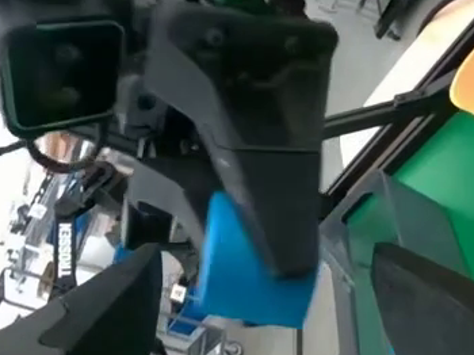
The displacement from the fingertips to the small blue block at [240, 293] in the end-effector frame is 0.006 m to the left, 0.014 m down and 0.004 m forward.
